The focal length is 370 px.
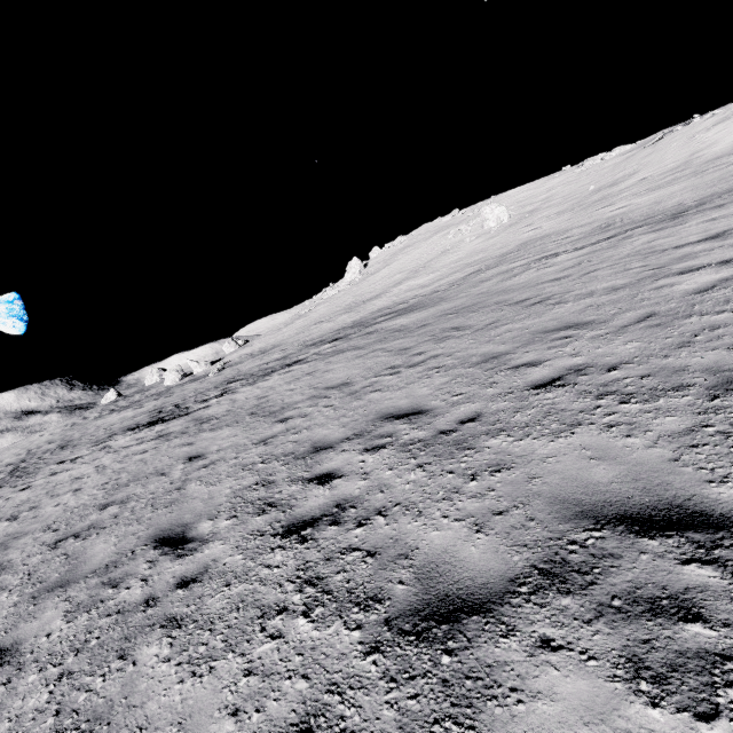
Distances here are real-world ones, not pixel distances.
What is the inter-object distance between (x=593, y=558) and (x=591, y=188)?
39.7 metres

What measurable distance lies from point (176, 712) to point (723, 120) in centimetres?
4393

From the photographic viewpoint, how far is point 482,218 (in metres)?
39.6

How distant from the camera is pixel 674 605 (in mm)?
2150

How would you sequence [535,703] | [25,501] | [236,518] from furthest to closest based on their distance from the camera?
[25,501], [236,518], [535,703]

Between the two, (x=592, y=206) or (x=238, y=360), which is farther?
(x=238, y=360)

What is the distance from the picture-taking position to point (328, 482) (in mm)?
5188

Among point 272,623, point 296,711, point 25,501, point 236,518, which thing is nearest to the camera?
point 296,711

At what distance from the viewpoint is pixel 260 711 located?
8.02 feet

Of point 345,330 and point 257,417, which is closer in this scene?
point 257,417

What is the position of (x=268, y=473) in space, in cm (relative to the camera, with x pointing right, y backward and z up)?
(-169, -631, -184)

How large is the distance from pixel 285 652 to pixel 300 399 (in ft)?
26.3

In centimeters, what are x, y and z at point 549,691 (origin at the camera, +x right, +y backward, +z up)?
(99, -198, -175)

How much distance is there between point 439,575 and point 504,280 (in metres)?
16.1

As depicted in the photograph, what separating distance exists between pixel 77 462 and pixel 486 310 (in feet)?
56.8

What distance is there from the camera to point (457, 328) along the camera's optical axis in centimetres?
1156

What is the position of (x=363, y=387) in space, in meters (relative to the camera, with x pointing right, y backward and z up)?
(-0.07, -9.27, -0.54)

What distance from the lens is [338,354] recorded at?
51.3ft

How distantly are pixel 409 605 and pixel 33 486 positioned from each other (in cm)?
1687

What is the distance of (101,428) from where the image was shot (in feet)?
88.5

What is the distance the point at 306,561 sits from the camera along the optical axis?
3.74 meters

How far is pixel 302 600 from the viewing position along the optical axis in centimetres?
326

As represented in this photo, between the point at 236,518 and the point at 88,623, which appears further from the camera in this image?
the point at 236,518
